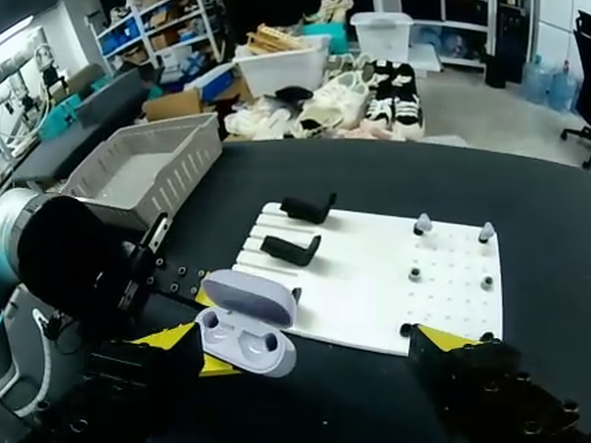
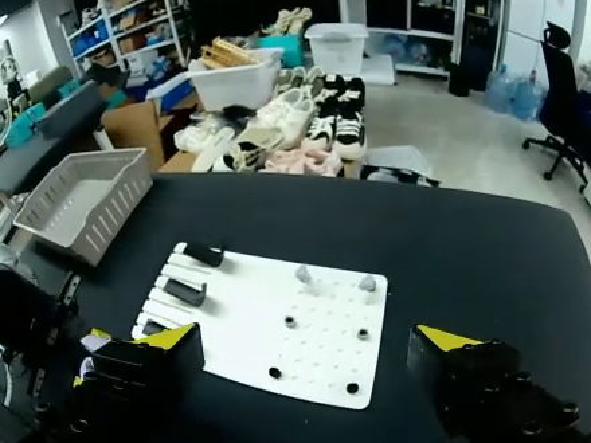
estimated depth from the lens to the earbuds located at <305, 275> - 305 millimeters
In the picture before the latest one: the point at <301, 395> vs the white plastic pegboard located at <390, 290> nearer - the point at <301, 395>
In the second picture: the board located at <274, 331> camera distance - 297 millimeters
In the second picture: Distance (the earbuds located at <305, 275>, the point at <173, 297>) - 179 millimeters
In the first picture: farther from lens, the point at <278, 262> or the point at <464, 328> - the point at <278, 262>
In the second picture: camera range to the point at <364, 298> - 308 millimeters
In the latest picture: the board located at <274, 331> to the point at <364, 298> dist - 108 millimeters
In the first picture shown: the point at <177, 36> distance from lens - 3039 millimeters
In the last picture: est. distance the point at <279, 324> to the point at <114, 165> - 510 millimeters
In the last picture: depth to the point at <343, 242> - 376 millimeters
